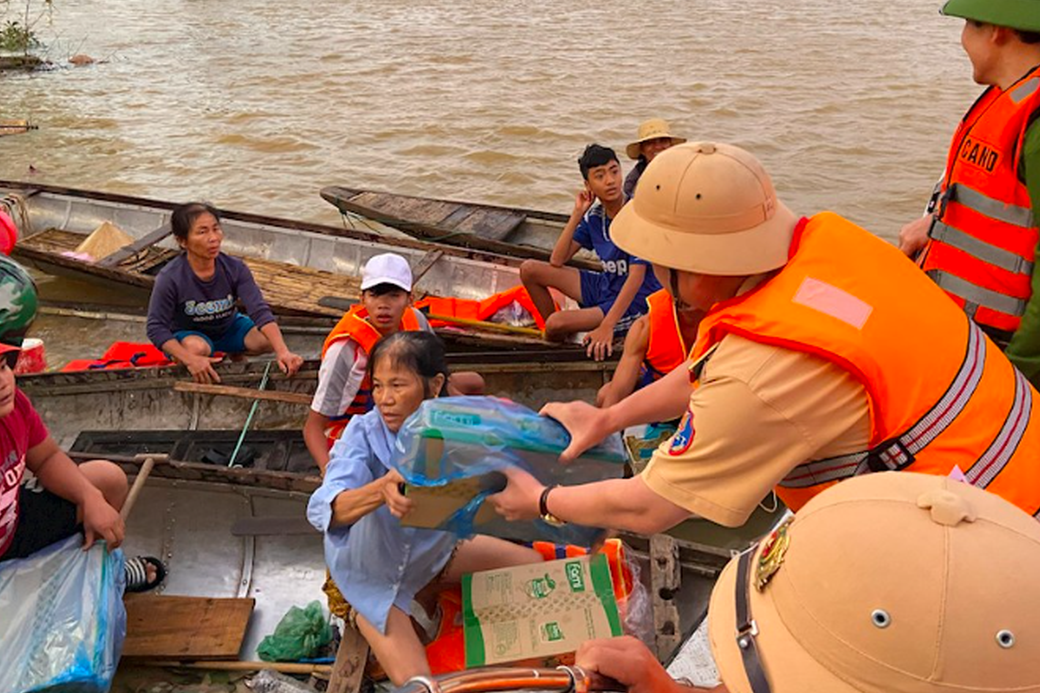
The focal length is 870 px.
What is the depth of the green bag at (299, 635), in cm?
318.4
